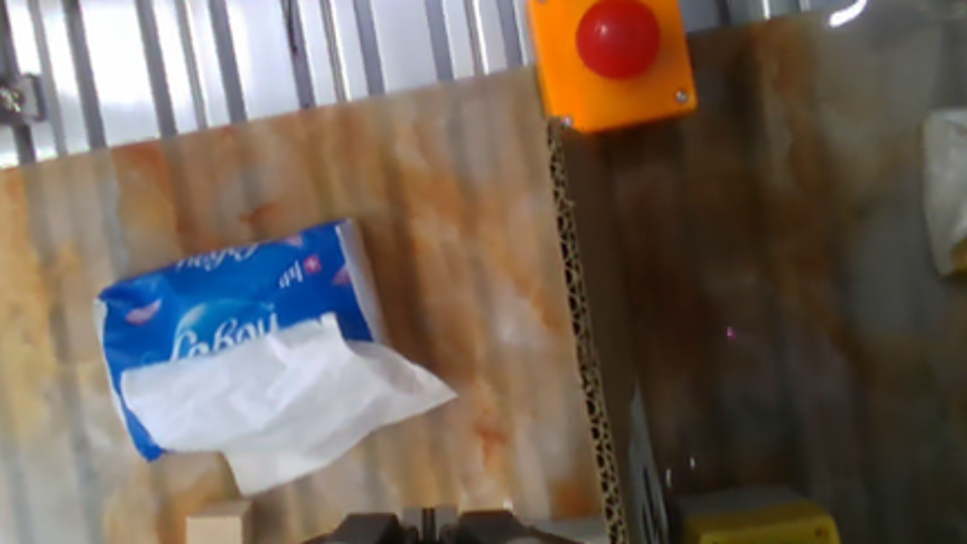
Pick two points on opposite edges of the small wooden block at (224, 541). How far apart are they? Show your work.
True size ≈ 3.4 cm
Edge pixels: (186, 541), (249, 541)
Apparent size = 249 - 186 = 63 px
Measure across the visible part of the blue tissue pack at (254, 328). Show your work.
True size ≈ 14.3 cm
Edge pixels: (112, 379), (373, 286)
Apparent size = √((373 - 112)² + (379 - 286)²) = 277 px
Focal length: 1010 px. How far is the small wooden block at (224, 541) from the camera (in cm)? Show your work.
Distance from the camera = focal length × true size / apparent size = 1010 × 3.4 / 63 = 54.5 cm
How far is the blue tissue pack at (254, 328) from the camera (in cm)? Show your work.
Distance from the camera = focal length × true size / apparent size = 1010 × 14.3 / 277 = 52.1 cm
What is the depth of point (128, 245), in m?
0.571
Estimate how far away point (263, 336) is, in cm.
51.8
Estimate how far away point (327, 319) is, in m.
0.520
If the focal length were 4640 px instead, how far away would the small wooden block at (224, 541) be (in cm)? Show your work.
Distance from the camera = focal length × true size / apparent size = 4640 × 3.4 / 63 = 250.4 cm
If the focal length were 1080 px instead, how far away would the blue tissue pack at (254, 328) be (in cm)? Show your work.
Distance from the camera = focal length × true size / apparent size = 1080 × 14.3 / 277 = 55.8 cm
